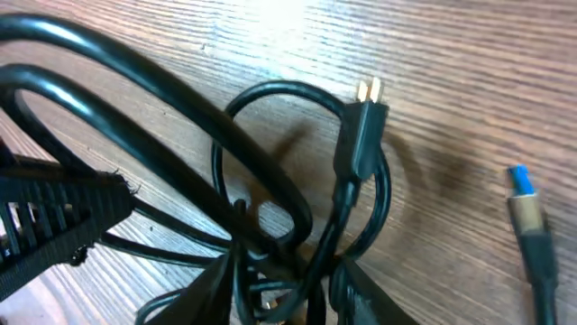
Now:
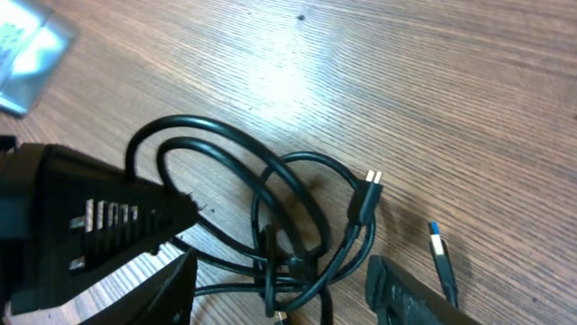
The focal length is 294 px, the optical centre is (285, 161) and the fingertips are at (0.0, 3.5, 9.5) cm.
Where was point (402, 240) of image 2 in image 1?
[437, 199]
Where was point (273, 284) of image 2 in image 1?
[244, 291]
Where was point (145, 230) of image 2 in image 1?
[45, 233]
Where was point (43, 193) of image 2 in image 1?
out of view
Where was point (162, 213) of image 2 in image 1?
[72, 204]
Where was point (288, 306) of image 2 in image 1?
[272, 318]
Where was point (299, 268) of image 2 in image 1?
[267, 267]
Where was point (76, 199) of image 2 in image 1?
out of view
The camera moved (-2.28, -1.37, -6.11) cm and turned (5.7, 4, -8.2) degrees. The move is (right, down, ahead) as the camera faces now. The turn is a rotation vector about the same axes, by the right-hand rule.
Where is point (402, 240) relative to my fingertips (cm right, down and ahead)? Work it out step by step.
Same point in image 1: (437, 199)
Lens distortion: small
With the camera's turn undone = (437, 199) rotated by (-5.7, -4, 8.2) degrees = (406, 247)
Shift in y = 247 - 240 = 7 px, too small to triangulate
Depth ≈ 17.3 cm
Right of the camera = (x - centre x) × depth / focal length = (402 - 285) × 17.3 / 294 = 6.9 cm
Down from the camera = (y - centre y) × depth / focal length = (240 - 161) × 17.3 / 294 = 4.6 cm
From the fingertips = (right, down, depth) - fingertips = (6.9, 4.6, 17.3) - (0.0, 3.5, 9.5) = (6.9, 1.1, 7.8) cm
Would closing now pinch that exact spot? no
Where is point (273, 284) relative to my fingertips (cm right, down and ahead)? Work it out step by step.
Same point in image 1: (244, 291)
Lens distortion: small
With the camera's turn undone = (244, 291) rotated by (-5.7, -4, 8.2) degrees = (199, 321)
Shift in x = 199 - 273 = -74 px
Pixels from centre = 199 - 285 = -86 px
Depth = (focal length × move right - pixels from centre × move ahead) / shift = (294 × (-2.28) - (-86) × (-6.11)) / (-74) = (-670.32 - 525.46) / (-74) = -1195.78 / (-74) = 16.2 cm
Right of the camera = (x - centre x) × depth / focal length = (273 - 285) × 16.2 / 294 = -0.7 cm
Down from the camera = (y - centre y) × depth / focal length = (284 - 161) × 16.2 / 294 = 6.8 cm
From the fingertips = (right, down, depth) - fingertips = (-0.7, 6.8, 16.2) - (0.0, 3.5, 9.5) = (-0.7, 3.3, 6.7) cm
Would closing now pinch that exact spot? no
